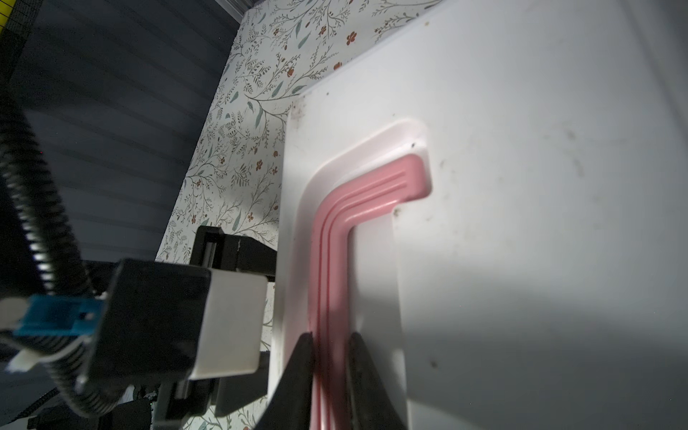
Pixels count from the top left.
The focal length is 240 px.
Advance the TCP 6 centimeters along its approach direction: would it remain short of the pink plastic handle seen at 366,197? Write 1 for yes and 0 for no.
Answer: 0
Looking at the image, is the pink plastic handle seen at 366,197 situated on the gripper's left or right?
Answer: Right
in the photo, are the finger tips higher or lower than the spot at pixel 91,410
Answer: Higher
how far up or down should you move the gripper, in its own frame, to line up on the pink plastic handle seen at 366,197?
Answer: 4.8 centimeters up
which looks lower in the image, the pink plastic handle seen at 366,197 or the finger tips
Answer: The finger tips
